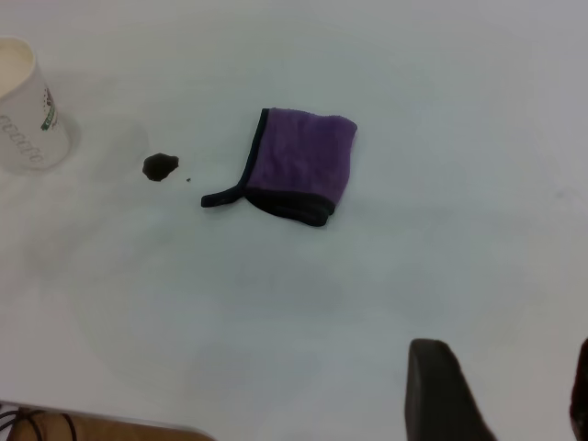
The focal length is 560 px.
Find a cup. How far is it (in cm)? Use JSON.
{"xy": [22, 116], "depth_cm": 54.9}
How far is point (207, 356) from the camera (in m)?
0.500
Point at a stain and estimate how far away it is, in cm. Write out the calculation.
Pixel: (161, 166)
Opposite edges: (146, 176), (170, 155)
Apparent span = √((170 − 146)² + (176 − 155)²) = 32 px
Real span ≈ 3.6 cm
Distance from the camera = focal length × real span / apparent span = 560 × 3.6 / 32 = 63.0 cm
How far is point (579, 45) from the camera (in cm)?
66.0
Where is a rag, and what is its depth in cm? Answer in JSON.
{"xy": [299, 164], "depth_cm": 57.9}
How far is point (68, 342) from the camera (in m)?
0.516
